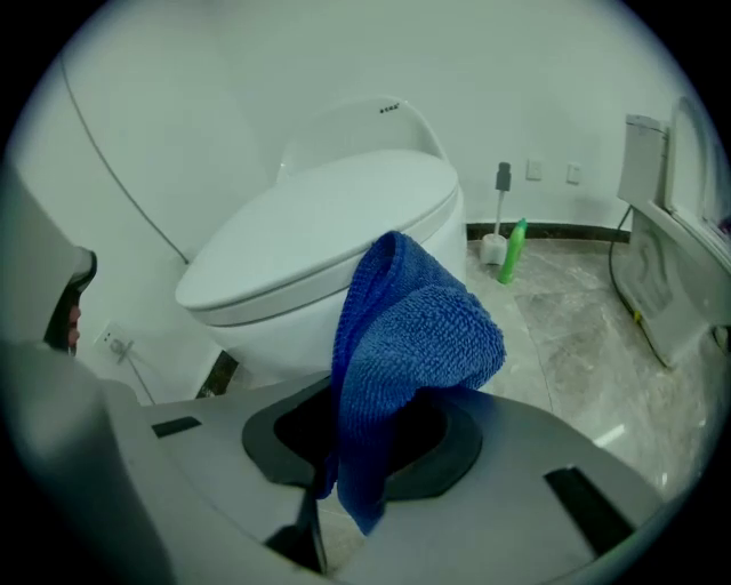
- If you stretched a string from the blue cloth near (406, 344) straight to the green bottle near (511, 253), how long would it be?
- 64.8 cm
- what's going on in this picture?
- a gripper is holding a blue cloth in front of a white toilet in a bathroom, with a brush, a green bottle and another white fixture off to the right.
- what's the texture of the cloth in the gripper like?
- it has a nubby, looped texture like terry towelling.
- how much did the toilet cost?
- can't tell from a photo
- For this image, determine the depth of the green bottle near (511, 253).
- 48.3 cm
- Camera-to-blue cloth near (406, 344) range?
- 7.6 cm
